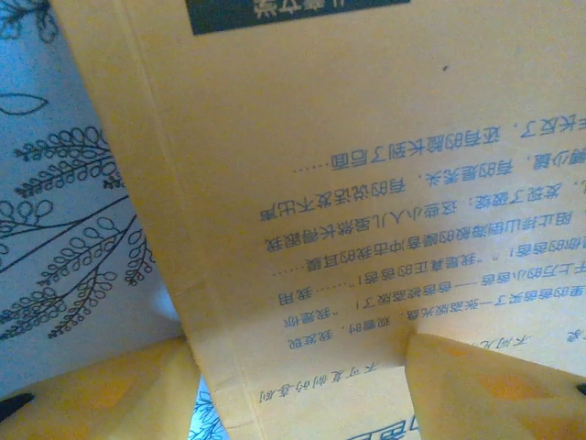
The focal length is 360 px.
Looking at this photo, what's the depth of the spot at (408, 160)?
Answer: 2.7 in.
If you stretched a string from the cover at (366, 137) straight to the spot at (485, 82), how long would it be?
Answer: 0.9 in.
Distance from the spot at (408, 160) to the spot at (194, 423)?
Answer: 3.7 in.
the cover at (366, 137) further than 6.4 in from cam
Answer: Nope.
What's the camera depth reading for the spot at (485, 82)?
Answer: 2.5 in.
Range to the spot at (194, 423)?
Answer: 4.1 in.
